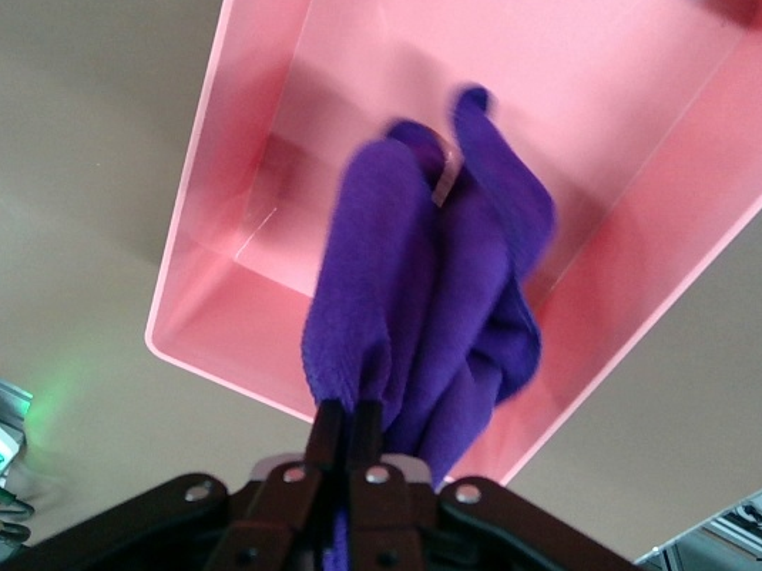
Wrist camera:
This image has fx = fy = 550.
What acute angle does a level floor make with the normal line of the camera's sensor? 54°
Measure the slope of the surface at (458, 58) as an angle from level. 1°
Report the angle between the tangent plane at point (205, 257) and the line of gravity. 5°
